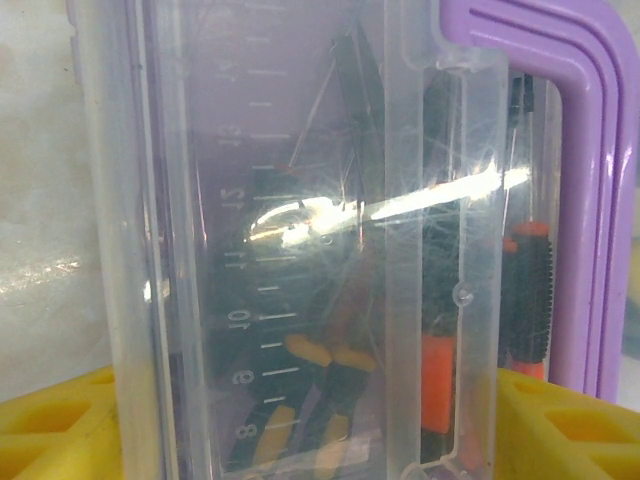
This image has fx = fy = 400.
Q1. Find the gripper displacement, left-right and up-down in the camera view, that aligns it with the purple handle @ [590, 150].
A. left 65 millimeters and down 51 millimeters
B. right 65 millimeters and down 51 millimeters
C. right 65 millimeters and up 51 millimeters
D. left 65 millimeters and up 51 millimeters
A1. C.

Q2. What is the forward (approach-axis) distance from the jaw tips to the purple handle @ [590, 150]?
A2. 24 millimeters

